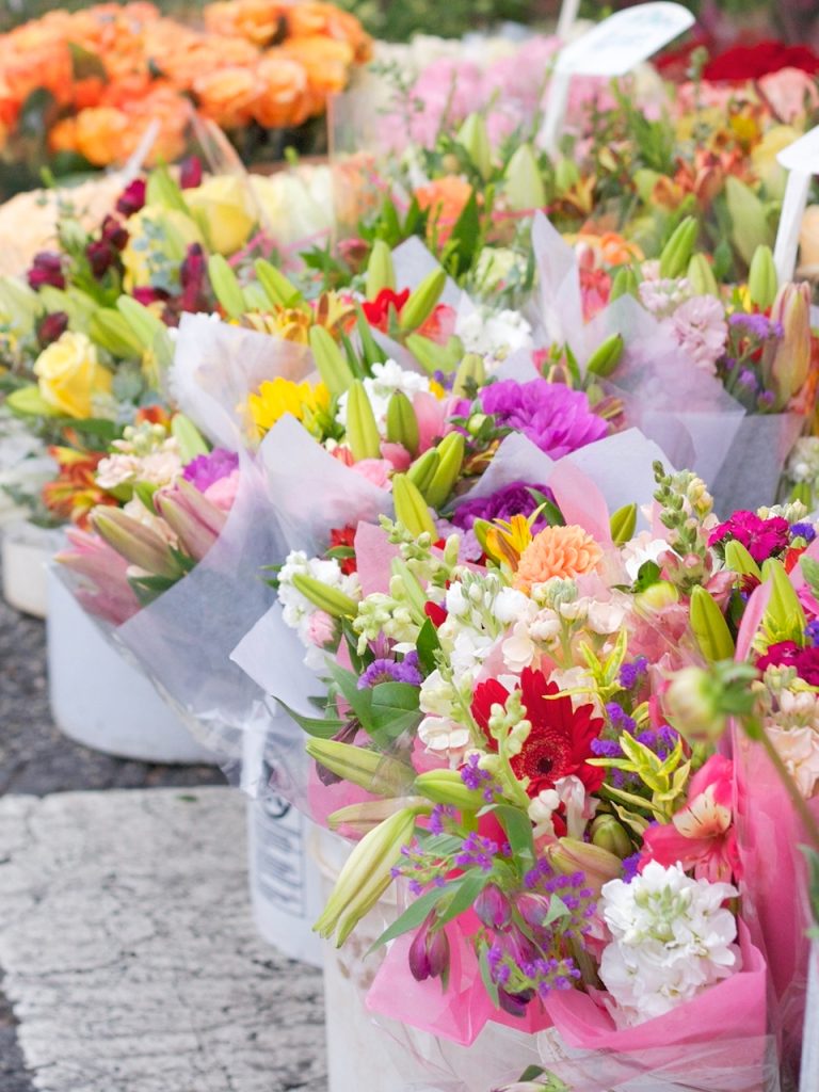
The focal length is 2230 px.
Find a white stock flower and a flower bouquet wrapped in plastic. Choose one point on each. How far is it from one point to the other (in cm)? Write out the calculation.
White stock flower: at (665, 942), depth ~ 120.7 cm
Flower bouquet wrapped in plastic: at (540, 785), depth ~ 127.6 cm
Offset across the image ~ 10.0 cm
Depth offset = 127.6 - 120.7 = 6.9 cm
Straight-line distance = sqrt(offset across the image**2 + depth offset**2) = sqrt(10.0**2 + 6.9**2) = 12.1 cm
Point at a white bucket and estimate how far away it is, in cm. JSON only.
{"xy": [108, 693], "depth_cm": 259.7}
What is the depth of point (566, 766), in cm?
127.4
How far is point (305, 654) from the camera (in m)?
1.529
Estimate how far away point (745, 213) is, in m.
1.964
